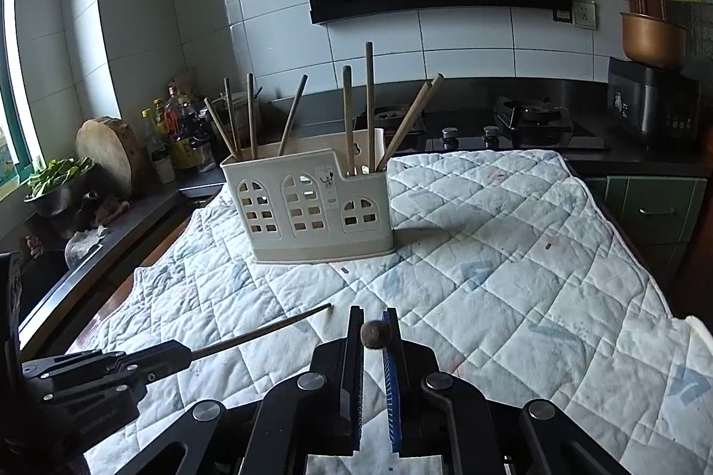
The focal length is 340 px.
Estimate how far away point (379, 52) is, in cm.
107.6
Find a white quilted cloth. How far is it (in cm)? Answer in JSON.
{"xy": [509, 274], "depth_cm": 34.9}
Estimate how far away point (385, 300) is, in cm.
34.9
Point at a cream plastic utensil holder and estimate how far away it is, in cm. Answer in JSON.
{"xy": [301, 210], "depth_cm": 38.9}
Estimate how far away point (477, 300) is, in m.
0.33
